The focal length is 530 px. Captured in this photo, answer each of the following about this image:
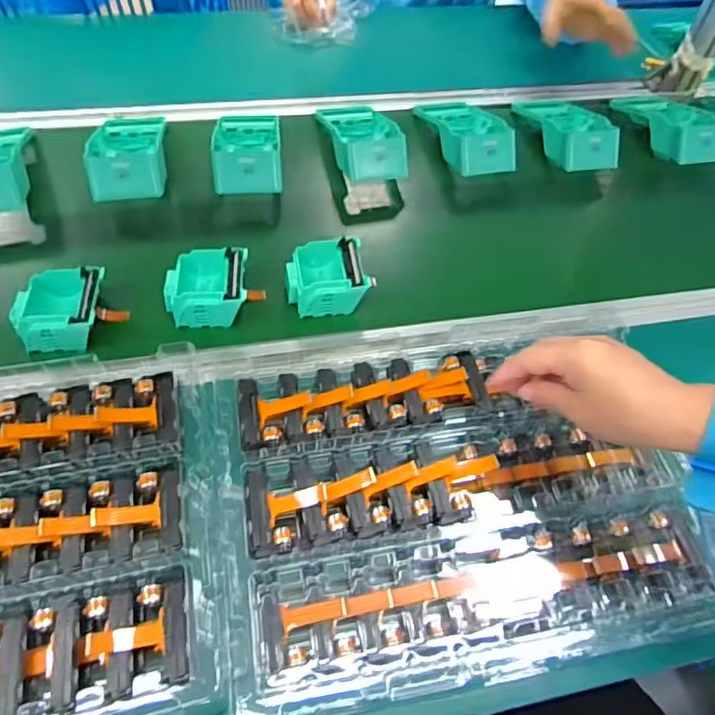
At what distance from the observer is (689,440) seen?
0.312 m

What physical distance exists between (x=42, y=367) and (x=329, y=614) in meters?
0.312

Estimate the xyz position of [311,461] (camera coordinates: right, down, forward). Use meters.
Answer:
(-0.036, 0.082, 0.409)

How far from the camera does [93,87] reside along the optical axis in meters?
1.100

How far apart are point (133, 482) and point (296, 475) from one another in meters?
0.122

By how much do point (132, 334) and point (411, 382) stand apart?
290 mm

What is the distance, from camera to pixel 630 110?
825mm

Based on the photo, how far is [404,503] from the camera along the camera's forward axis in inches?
15.37

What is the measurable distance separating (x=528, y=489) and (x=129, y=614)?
1.008 ft

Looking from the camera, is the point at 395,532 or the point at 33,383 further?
the point at 33,383

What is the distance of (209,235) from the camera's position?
64.9cm

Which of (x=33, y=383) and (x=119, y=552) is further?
(x=33, y=383)

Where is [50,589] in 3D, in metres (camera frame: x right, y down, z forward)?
(-0.206, 0.156, 0.349)

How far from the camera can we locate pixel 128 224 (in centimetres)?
65.5

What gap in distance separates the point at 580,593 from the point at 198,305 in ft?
1.352

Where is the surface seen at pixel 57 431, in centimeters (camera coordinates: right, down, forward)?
(-23.3, 5.9, 41.1)

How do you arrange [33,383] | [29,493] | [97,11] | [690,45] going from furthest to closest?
1. [97,11]
2. [690,45]
3. [33,383]
4. [29,493]

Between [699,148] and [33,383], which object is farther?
[699,148]

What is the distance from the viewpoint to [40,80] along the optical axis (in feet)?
3.427

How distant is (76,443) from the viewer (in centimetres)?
40.9

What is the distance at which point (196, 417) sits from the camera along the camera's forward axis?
1.391 ft

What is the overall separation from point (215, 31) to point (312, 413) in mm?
1023

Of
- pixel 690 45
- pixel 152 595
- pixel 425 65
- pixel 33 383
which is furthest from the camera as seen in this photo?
pixel 425 65
